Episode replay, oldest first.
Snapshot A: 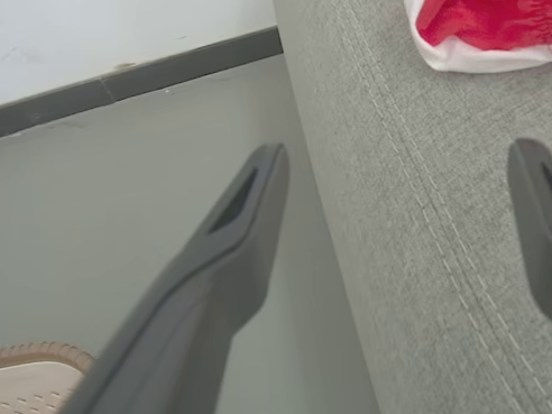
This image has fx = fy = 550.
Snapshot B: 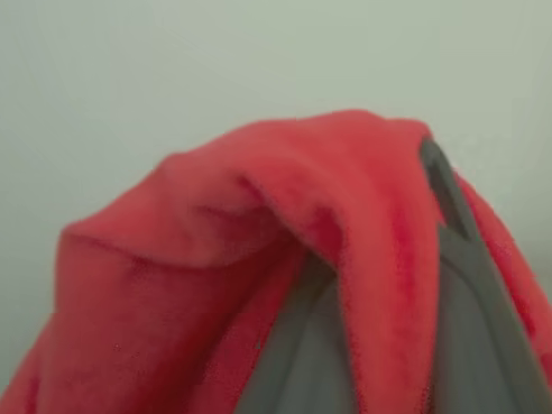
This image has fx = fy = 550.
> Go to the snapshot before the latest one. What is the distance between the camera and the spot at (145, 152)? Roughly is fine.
80 centimetres from the camera.
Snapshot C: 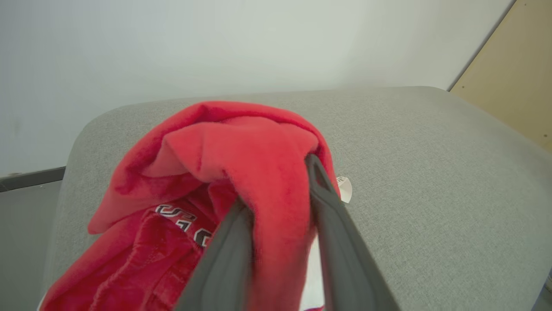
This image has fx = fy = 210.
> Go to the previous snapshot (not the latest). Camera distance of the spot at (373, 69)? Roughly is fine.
It's about 67 centimetres away.
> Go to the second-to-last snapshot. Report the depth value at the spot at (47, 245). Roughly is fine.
It's roughly 68 centimetres from the lens.
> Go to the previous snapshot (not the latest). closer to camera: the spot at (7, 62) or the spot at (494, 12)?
The spot at (7, 62), I think.
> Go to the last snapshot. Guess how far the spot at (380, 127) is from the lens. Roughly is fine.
Maybe 37 centimetres.
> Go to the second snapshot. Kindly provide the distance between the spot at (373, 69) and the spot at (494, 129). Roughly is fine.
It's about 22 centimetres.
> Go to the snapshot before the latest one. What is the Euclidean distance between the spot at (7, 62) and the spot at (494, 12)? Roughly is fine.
About 56 centimetres.
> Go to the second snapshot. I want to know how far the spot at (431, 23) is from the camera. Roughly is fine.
Looks like 66 centimetres.
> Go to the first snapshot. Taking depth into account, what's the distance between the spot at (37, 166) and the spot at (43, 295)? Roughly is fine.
Straight line: 22 centimetres.
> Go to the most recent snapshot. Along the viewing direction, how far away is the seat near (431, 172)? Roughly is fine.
That's 31 centimetres.
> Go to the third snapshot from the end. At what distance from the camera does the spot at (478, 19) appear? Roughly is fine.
Somewhere near 19 centimetres.
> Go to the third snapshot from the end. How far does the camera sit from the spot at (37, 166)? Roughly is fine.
83 centimetres from the camera.
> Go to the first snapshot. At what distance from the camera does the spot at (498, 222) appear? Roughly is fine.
Looks like 18 centimetres.
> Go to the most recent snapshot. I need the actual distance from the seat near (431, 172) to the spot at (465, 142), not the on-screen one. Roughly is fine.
Estimated: 15 centimetres.
